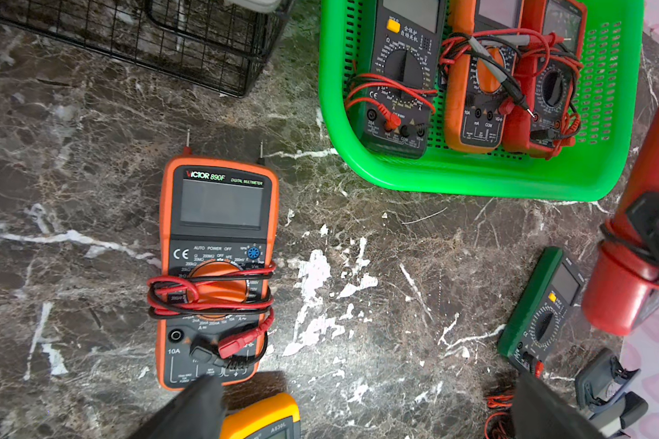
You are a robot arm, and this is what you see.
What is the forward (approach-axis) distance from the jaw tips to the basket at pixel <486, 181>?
19.3 cm

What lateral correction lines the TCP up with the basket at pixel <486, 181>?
Right 10.4 cm

